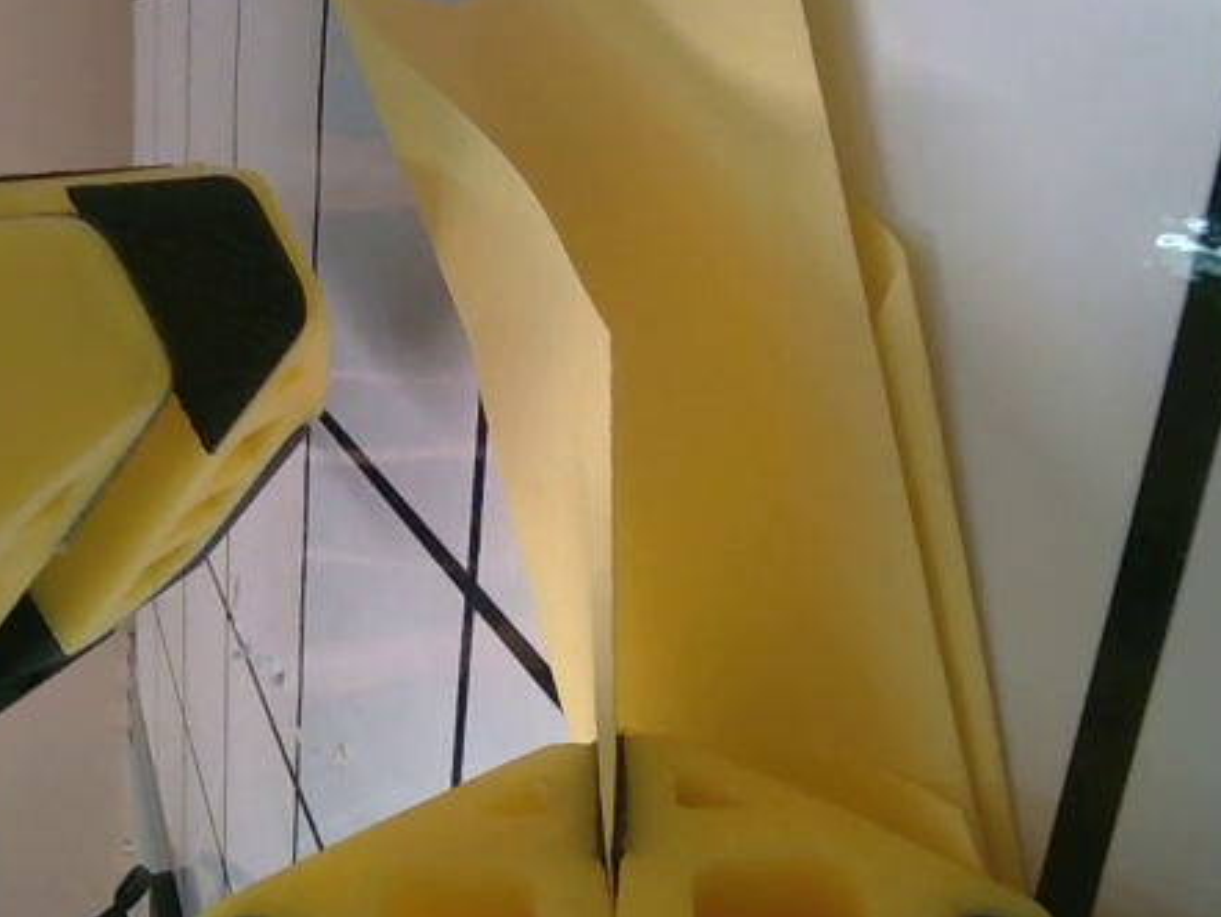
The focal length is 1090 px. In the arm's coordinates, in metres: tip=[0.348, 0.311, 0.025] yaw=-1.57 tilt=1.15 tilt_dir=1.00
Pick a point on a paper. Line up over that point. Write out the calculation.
Paper: at (611, 133)
Spot straight below the gripper: (747, 779)
Gap right in the image ≈ -0.011 m
Gap up in the image ≈ 0.062 m
Image right, in the arm's axes = (cos(yaw), sin(yaw)) = (cos(-1.57), sin(-1.57)) = (0.001, -1.000)
Image up, in the arm's axes = (-sin(yaw), cos(yaw)) = (1.000, 0.001)
Move = gap right × image right + gap up × image up = -0.011 × (0.001, -1.000) + 0.062 × (1.000, 0.001) = (0.062, 0.011) m
Goal = tip + move = (0.348, 0.311) + (0.062, 0.011) = (0.410, 0.322) m
Length of the move = √(0.062² + 0.011²) = 0.063 m
Already lined up (within 0.02 m)? 0.063 ≥ 0.02, so no
